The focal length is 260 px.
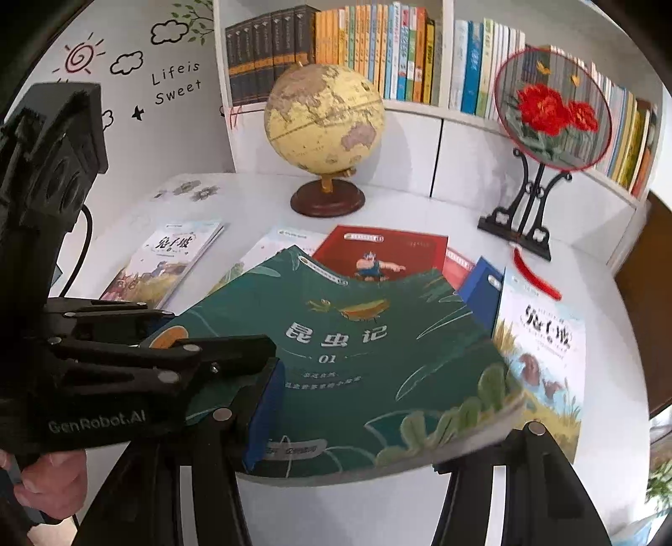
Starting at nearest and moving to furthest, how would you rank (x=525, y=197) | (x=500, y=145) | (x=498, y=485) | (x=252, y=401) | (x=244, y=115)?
1. (x=252, y=401)
2. (x=498, y=485)
3. (x=500, y=145)
4. (x=525, y=197)
5. (x=244, y=115)

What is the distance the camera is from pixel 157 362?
0.230 feet

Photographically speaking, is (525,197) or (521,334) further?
(525,197)

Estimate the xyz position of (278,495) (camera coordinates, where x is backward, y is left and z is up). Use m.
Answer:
(-0.161, 0.050, -0.162)

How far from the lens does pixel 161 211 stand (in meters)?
0.500

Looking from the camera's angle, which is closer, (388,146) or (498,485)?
(498,485)

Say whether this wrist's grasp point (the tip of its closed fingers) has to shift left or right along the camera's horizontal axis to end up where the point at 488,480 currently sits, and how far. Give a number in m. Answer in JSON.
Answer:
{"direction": "right", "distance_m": 0.037}

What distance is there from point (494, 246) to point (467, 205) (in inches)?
5.10

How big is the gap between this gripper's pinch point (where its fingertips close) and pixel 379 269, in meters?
0.182

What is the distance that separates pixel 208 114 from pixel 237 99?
148.5 cm

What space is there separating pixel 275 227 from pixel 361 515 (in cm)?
39.9

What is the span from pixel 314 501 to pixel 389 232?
12.79 inches

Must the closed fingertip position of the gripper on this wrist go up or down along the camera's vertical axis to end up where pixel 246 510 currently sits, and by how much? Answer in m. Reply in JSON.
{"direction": "down", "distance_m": 0.140}

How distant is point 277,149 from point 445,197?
13.28 inches

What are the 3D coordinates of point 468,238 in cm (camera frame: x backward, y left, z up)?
(-38.8, -21.8, 9.9)

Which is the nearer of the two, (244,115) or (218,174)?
(244,115)

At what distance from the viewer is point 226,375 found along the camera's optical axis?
0.101 metres

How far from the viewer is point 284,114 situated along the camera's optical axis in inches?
10.91

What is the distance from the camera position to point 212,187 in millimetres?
555

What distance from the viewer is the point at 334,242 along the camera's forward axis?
349 mm

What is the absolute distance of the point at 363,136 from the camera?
1.017 ft

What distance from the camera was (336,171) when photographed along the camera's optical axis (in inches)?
14.95

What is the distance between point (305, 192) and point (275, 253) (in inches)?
6.55

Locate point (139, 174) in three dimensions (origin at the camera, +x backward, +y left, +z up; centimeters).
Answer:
(-110.1, 123.2, 75.7)

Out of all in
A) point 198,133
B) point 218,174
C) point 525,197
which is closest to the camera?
point 525,197

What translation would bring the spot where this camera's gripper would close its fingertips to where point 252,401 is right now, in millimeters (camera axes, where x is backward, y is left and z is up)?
(49, 31, 1)

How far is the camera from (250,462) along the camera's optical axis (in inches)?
2.52
